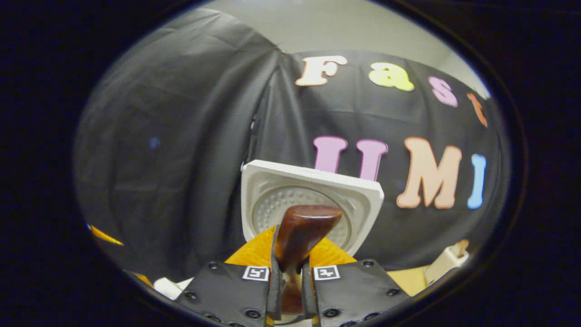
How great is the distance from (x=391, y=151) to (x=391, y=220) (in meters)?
0.312

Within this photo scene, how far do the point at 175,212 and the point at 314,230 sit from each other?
2.130ft

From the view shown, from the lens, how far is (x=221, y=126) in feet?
1.604

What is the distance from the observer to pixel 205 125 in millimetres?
454

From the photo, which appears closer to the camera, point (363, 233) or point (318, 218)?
point (318, 218)

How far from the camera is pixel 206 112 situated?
1.472ft

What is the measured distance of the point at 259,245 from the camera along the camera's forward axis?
9.6cm

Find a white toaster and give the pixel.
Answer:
(447, 261)

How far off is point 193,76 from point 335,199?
2.499 ft

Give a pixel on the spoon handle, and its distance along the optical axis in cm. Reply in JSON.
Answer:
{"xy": [299, 231], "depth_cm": 6.8}

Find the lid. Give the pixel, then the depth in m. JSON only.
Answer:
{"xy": [313, 195], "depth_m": 0.207}

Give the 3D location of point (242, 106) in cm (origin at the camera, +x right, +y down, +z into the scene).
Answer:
(-22.0, -30.9, 57.1)

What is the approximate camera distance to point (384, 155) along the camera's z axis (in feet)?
1.589

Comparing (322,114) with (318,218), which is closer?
(318,218)

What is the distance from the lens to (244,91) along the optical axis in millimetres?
577

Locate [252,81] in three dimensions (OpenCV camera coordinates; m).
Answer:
(-0.200, -0.497, 0.604)

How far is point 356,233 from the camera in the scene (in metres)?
0.189

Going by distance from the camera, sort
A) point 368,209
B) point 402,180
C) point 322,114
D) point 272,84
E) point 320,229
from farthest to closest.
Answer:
1. point 272,84
2. point 322,114
3. point 402,180
4. point 368,209
5. point 320,229

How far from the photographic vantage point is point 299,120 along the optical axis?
0.639 m

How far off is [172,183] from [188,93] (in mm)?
437
